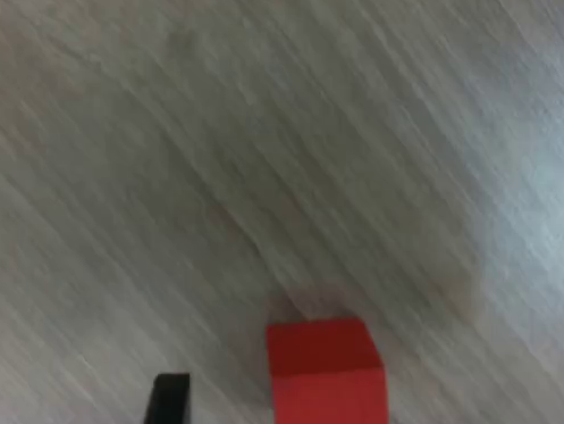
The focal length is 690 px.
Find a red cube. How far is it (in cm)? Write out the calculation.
Pixel: (326, 364)
Opposite edges: (271, 377), (384, 369)
Size in pixels = sqrt((384 - 271)^2 + (377 - 369)^2) = 113 px
Real size ≈ 2.6 cm
Distance = focal length * real size / size in pixels = 690 * 2.6 / 113 = 15.9 cm
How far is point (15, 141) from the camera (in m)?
0.170
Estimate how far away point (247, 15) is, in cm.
16.4
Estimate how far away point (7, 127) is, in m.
0.169
